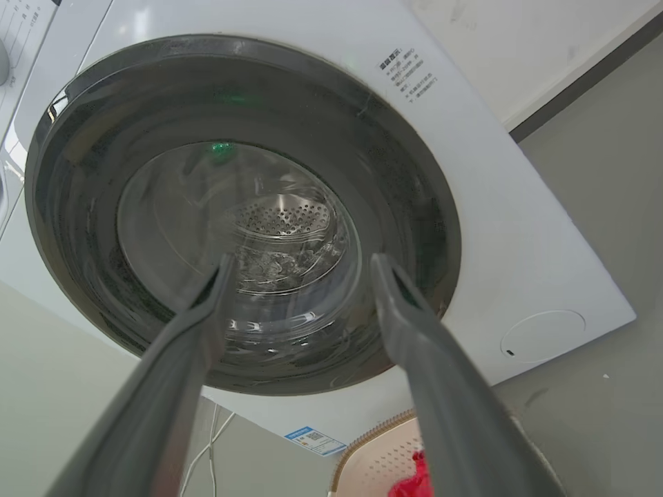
Question: Relative to the camera, is point [630, 156] nearer than point [44, 328]?
Answer: yes

Question: I'm trying to figure out if point [511, 208] or point [512, 400] is closer to the camera. Which?
Answer: point [511, 208]

Question: Out of point [188, 243] and point [219, 384], which one is the farther away?
Answer: point [219, 384]

Question: what depth is point [656, 283] at
Measure in millimetres.
Answer: 519 millimetres

Question: How long would a straight line from point [188, 243] to point [630, 156] be? Measure in millimetres.
Answer: 806 millimetres

Question: Please give distance of point [511, 208] from point [219, 384]. Measure in millimetres.
Answer: 470 millimetres

